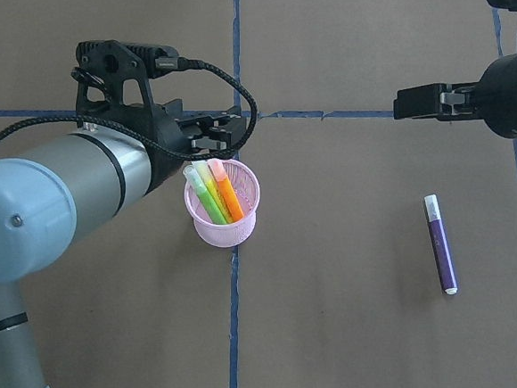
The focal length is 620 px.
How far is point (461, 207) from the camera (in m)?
0.853
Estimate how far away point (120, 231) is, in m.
0.832
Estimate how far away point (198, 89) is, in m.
0.911
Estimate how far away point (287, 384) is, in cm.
76.7
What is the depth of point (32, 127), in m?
0.882
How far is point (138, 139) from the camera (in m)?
0.498
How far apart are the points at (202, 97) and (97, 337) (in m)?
0.363
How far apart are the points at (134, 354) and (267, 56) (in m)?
0.466
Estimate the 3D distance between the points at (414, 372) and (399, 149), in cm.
30.4
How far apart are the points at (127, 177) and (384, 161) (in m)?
0.485
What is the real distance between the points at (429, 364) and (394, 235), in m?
0.170
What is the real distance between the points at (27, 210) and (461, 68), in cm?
73.4
